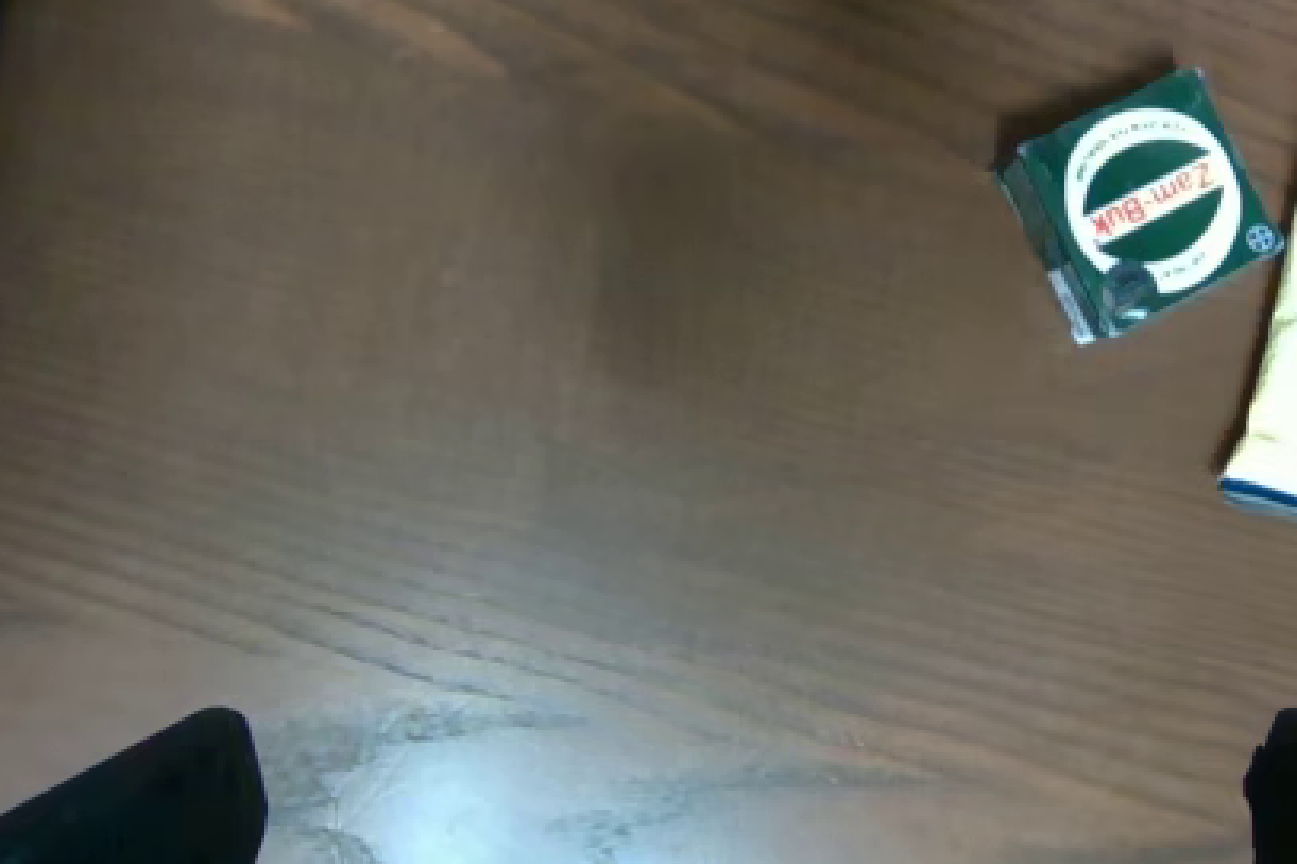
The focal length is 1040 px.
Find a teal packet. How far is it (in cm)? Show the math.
Location: (1132, 192)
Edge pixels: (1040, 253), (1238, 157)
Span in pixels = √((1238 − 1040)² + (253 − 157)²) = 220 px
Physical span ≈ 6.6 cm
Distance from the camera = focal length × physical span / span in pixels = 1040 × 6.6 / 220 = 31.2 cm
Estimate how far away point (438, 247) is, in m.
0.303
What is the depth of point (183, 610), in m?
0.288
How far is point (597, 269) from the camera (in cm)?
30.8
